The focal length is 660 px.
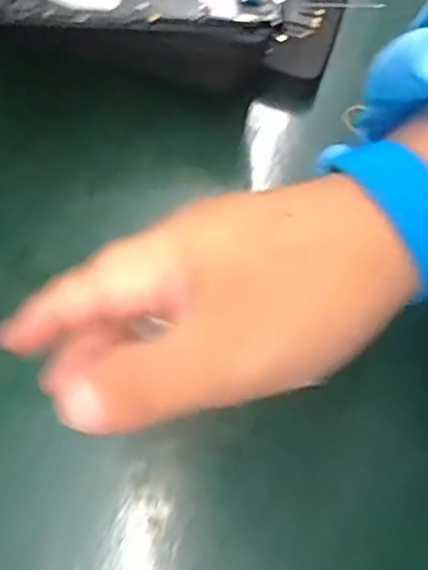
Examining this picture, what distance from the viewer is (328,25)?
37.4cm

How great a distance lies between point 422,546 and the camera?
32.8cm

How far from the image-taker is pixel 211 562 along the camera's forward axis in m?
0.318

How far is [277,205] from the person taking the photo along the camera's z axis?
0.192 meters

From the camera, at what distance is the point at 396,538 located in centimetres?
32.9

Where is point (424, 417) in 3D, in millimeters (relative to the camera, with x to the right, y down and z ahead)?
(101, 61, 339)

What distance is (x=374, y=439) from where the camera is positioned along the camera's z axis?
0.339m

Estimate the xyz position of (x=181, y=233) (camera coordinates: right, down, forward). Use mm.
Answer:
(-10, -16, 195)

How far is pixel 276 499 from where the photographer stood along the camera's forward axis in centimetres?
33.1

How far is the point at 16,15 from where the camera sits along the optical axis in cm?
27.2

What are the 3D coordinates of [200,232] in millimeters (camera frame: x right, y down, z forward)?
(-4, -17, 194)

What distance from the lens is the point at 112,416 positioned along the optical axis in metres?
0.192
